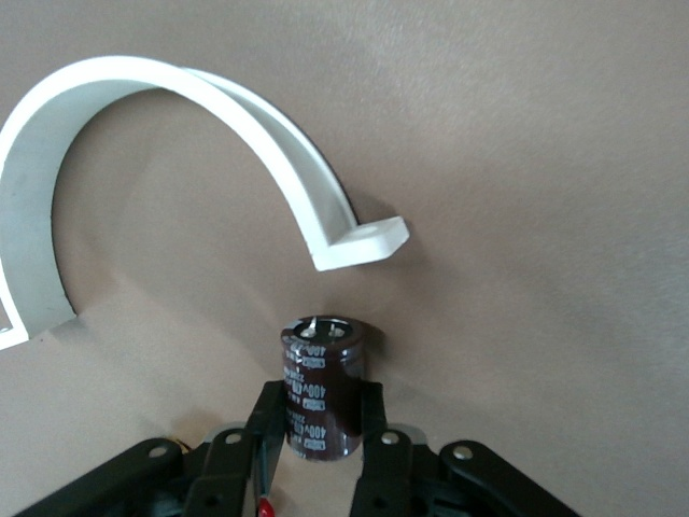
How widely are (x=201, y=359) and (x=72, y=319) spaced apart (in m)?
0.08

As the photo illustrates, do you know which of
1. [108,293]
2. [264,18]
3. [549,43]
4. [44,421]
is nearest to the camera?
[549,43]

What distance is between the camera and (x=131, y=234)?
0.598 ft

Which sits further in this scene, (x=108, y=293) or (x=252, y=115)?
(x=108, y=293)

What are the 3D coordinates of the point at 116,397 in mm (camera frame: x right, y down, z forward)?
(-122, 71, 218)

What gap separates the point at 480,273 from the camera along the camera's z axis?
0.464 ft

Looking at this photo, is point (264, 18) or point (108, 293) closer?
point (264, 18)

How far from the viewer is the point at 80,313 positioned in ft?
0.68

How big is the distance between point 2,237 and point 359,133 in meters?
0.16

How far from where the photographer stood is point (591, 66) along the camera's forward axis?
0.12m

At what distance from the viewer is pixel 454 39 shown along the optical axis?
12.4cm

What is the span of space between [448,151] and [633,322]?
0.08m

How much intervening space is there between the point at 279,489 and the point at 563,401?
0.450ft

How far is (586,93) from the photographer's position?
118mm

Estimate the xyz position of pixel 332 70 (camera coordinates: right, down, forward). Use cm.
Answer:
(-0.5, -6.3, 13.7)

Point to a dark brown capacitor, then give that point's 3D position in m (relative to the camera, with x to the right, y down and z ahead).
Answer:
[321, 386], at (-0.009, 0.041, 0.138)

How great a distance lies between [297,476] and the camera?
0.20 metres

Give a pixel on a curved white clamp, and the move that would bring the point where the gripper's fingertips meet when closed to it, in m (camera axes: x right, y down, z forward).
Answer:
[275, 147], offset (-0.012, -0.097, -0.039)

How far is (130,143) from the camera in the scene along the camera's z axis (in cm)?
16.9
